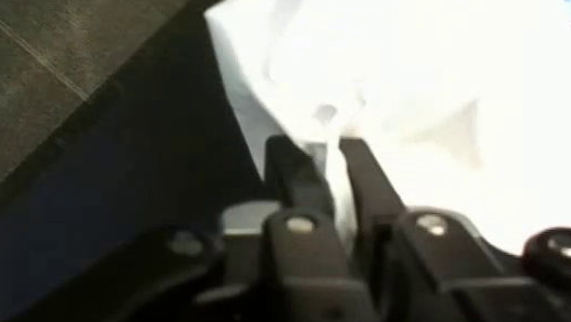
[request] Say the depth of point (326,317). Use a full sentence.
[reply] In camera coordinates, point (326,317) has a depth of 0.101 m.
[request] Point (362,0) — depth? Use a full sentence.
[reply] The picture puts point (362,0) at a depth of 0.164 m.
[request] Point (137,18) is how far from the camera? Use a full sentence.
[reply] Seen from the camera, point (137,18) lies at a depth of 1.009 m.
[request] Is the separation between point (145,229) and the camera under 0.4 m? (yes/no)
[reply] no
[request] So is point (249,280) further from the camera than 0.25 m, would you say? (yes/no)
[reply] no
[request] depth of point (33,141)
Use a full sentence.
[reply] Along the camera's viewing axis, point (33,141) is 1.039 m out.
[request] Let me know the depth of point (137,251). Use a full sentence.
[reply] From the viewpoint of this photo, point (137,251) is 0.120 m away.
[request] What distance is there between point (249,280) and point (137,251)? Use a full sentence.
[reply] The Euclidean distance from point (249,280) to point (137,251) measures 0.017 m.
